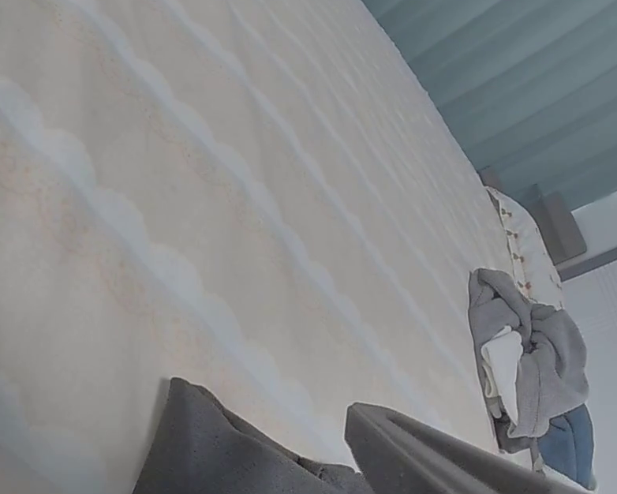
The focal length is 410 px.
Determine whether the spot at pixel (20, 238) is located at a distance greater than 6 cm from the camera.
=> yes
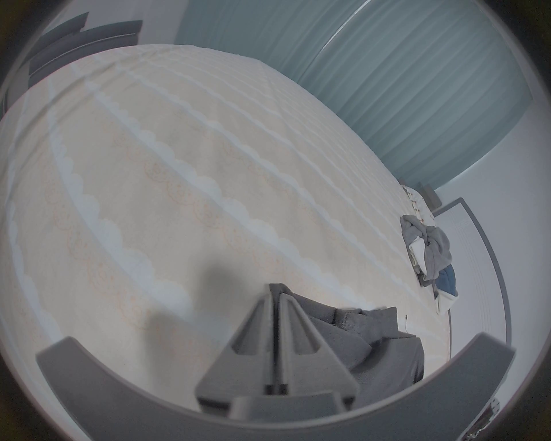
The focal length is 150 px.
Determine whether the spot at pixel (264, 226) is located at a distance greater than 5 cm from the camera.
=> yes
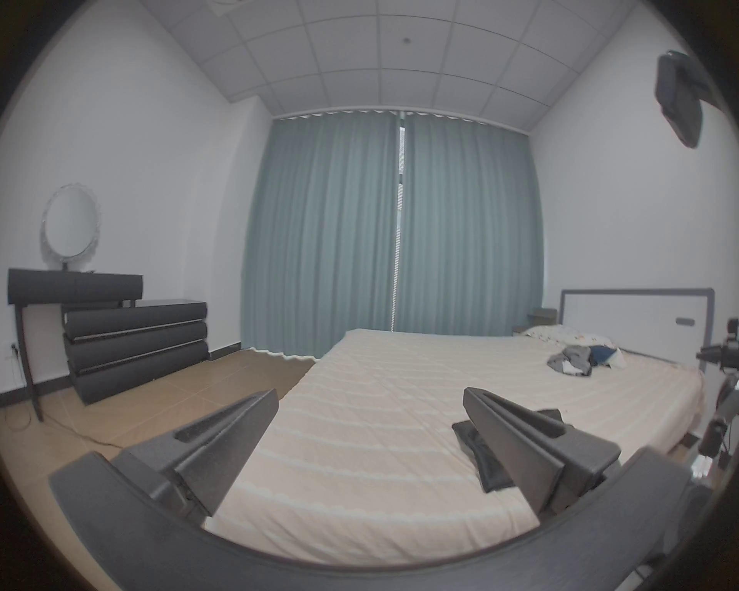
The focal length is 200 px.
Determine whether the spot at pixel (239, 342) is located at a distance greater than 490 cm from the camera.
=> no
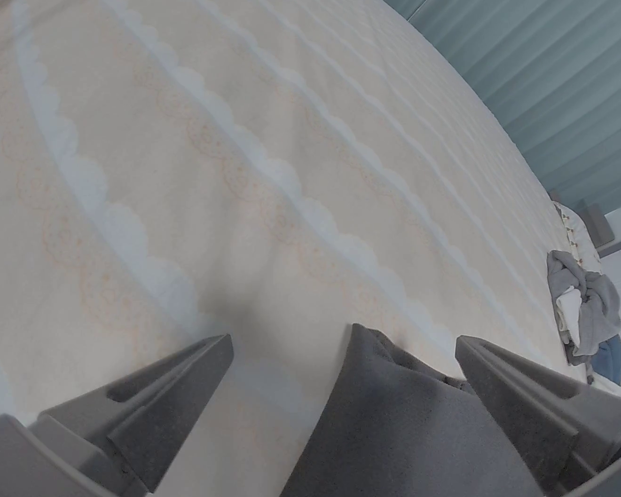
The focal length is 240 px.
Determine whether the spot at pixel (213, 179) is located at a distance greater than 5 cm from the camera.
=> yes
